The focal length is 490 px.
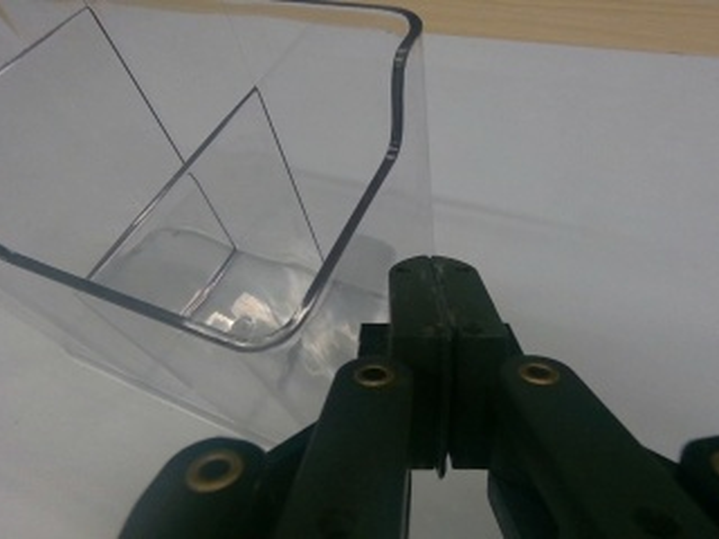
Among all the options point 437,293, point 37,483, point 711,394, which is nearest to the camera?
point 437,293

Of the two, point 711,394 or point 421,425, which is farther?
point 711,394

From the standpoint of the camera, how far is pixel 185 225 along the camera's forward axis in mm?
210

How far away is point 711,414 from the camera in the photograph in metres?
0.130

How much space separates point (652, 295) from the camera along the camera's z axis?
153 mm

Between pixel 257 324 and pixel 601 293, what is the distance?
117 mm

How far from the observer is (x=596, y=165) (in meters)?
0.189

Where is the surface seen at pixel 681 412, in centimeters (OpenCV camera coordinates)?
(9.1, 4.0, 13.2)

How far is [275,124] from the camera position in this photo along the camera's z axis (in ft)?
0.789

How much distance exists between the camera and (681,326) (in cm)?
14.5

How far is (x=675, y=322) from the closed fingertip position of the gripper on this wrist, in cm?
9.1

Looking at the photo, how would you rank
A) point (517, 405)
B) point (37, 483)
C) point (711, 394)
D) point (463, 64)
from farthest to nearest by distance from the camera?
point (463, 64), point (37, 483), point (711, 394), point (517, 405)

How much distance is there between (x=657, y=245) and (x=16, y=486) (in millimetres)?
222

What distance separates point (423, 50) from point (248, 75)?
9.6 centimetres

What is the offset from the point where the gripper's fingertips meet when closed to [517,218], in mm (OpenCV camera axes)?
(45, -25, 69)

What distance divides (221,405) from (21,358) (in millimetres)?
88

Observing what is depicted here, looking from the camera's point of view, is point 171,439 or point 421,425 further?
point 171,439

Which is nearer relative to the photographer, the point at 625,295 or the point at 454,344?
the point at 454,344

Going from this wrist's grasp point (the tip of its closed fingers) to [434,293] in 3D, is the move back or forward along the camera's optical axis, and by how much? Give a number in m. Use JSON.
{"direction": "back", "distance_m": 0.022}

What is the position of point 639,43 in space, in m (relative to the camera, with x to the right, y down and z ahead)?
(0.157, -0.127, 0.264)

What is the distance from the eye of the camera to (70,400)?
0.557 feet

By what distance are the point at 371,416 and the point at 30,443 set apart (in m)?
0.152

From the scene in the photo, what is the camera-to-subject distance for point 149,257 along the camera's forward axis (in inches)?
7.92

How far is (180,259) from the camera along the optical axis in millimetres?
196

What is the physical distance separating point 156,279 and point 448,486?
0.131m

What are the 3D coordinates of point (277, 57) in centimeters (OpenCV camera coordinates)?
(-4.6, -11.9, 27.6)

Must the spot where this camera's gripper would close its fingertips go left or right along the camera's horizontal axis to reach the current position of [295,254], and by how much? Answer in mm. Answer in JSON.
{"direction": "left", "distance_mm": 39}
